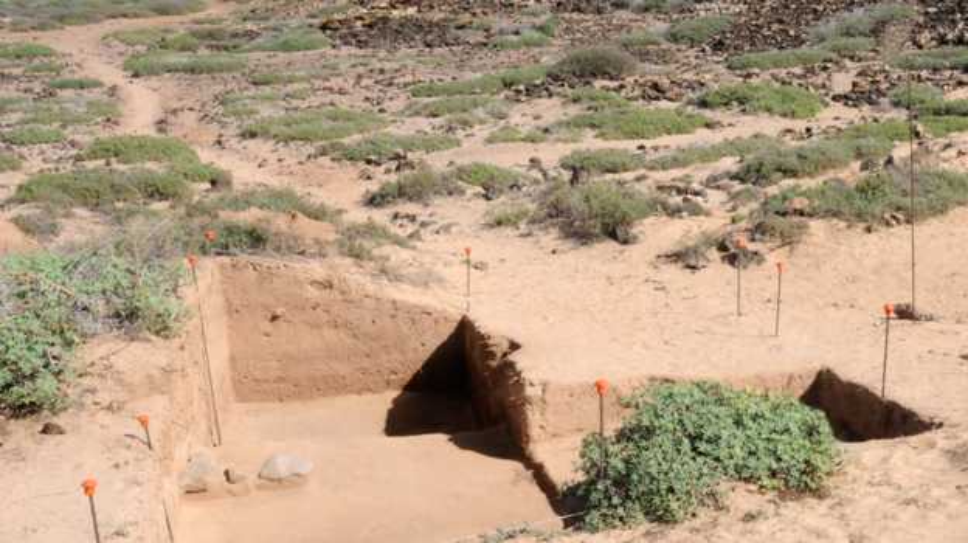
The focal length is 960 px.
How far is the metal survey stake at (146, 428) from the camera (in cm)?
706.2
